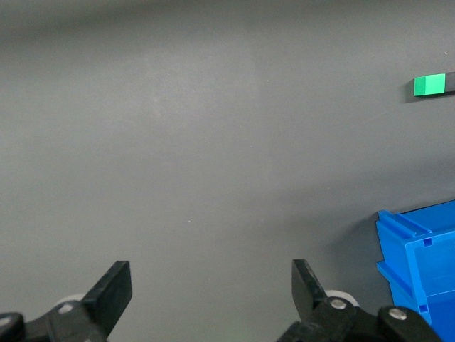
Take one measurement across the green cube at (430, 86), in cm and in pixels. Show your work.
Actual size ≈ 3.4 cm
Edge pixels: (429, 75), (431, 94)
Apparent size = √((431 − 429)² + (94 − 75)²) = 19 px
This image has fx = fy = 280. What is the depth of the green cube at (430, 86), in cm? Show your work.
Depth = focal length × actual size / apparent size = 280 × 3.4 / 19 = 50.1 cm
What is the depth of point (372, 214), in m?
0.587
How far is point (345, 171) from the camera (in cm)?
57.5
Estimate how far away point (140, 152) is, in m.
0.590
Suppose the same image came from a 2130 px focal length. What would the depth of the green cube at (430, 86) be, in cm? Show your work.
Depth = focal length × actual size / apparent size = 2130 × 3.4 / 19 = 381.2 cm
